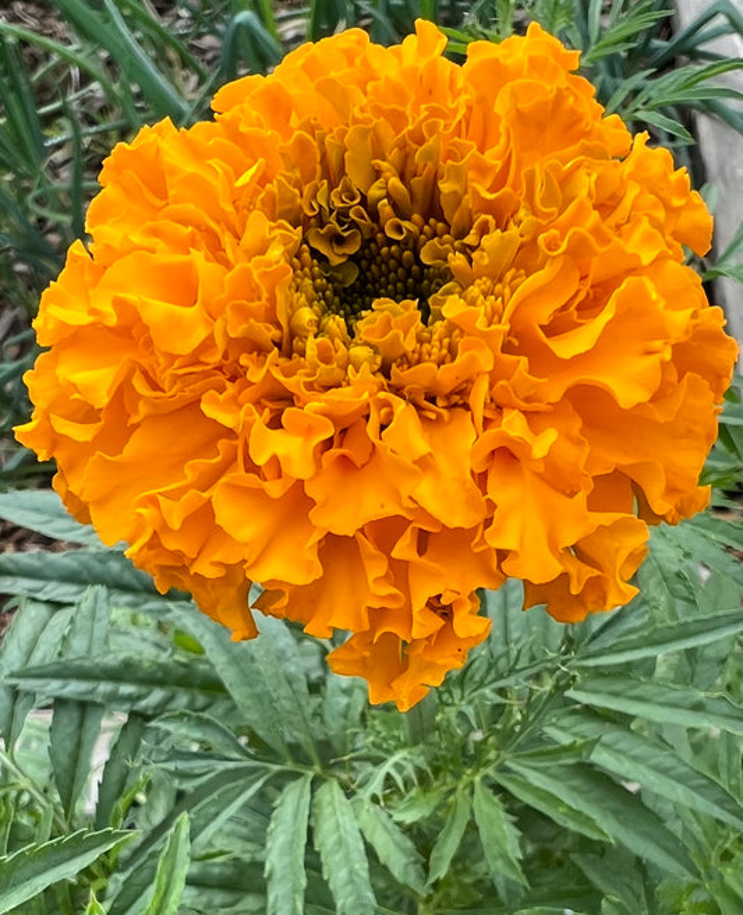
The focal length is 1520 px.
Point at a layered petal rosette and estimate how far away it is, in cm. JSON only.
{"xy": [386, 352], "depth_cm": 17.3}
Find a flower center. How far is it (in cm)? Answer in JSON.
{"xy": [374, 268], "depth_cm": 19.4}
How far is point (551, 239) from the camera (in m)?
0.171
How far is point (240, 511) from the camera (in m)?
0.166
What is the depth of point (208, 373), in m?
0.174
